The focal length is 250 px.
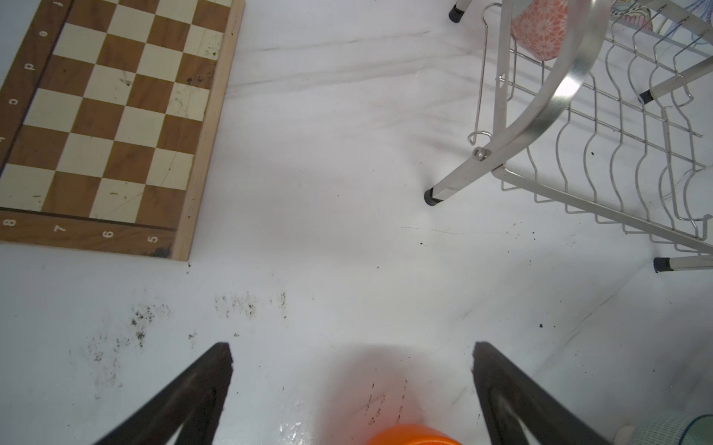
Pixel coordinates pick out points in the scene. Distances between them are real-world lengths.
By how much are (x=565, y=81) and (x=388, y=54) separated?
0.630ft

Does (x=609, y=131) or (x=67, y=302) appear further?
(x=609, y=131)

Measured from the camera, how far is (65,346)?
6.57 inches

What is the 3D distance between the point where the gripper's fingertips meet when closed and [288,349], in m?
0.122

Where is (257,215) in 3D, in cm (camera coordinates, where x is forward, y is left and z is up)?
(21.0, 8.0, 0.1)

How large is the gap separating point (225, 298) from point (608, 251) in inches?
16.02

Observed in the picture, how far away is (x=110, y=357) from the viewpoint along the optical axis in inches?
6.72

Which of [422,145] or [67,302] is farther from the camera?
[422,145]

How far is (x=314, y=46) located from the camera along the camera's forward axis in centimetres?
25.4

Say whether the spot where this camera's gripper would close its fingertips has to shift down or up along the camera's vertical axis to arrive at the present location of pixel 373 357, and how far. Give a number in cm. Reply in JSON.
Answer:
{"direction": "down", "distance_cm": 5.9}

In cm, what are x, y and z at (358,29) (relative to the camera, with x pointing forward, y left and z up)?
(27.0, -0.6, 19.0)

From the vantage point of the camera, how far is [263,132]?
22.5cm

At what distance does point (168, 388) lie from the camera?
0.228 feet

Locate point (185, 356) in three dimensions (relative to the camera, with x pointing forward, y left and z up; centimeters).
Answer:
(18.0, 12.1, -9.5)

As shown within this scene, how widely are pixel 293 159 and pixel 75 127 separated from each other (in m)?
0.145

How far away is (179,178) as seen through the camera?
17.6 centimetres

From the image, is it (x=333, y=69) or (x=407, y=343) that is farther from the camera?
(x=333, y=69)

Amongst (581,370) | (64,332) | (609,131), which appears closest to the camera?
(64,332)

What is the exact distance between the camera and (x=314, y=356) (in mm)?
199

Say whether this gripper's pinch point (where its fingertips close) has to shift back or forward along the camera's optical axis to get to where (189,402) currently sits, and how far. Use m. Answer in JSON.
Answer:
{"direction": "back", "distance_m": 0.025}

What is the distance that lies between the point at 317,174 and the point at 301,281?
90 millimetres

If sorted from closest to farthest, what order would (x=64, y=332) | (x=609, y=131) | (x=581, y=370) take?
(x=64, y=332) → (x=581, y=370) → (x=609, y=131)

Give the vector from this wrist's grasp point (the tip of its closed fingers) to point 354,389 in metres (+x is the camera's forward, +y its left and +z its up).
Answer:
(0.106, -0.001, -0.080)

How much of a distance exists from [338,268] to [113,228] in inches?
6.18

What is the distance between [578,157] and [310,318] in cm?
35.8

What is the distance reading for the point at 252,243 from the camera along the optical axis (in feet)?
0.672

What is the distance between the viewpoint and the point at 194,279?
19.1cm
